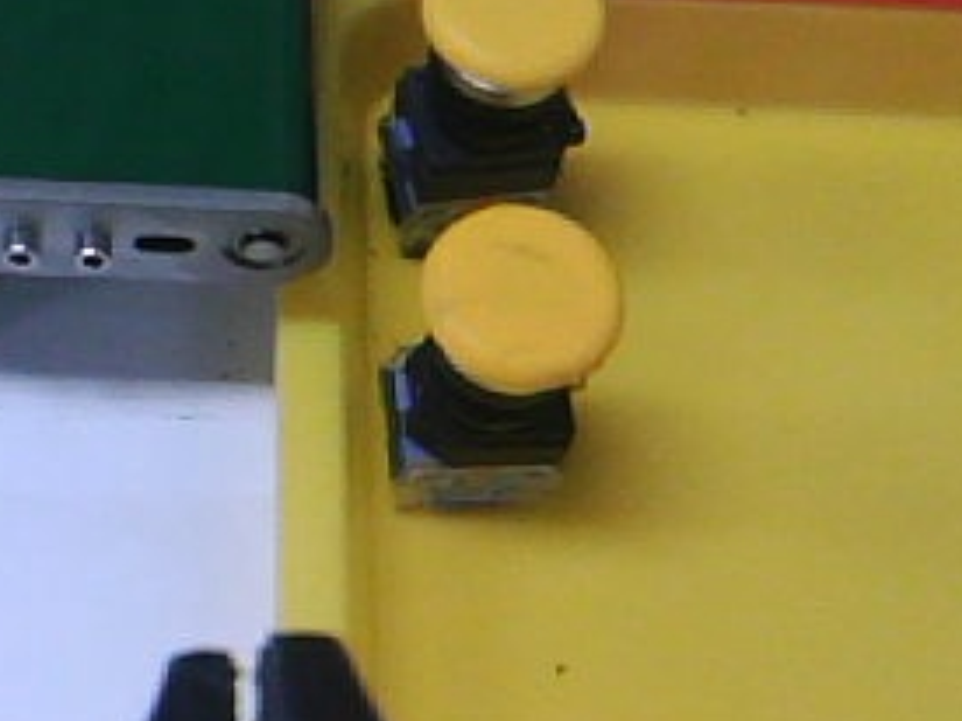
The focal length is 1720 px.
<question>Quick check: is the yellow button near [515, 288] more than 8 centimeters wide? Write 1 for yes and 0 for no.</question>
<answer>0</answer>
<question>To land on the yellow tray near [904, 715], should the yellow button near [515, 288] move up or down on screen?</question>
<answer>down</answer>
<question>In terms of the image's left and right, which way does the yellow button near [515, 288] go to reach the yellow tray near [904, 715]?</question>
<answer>right</answer>
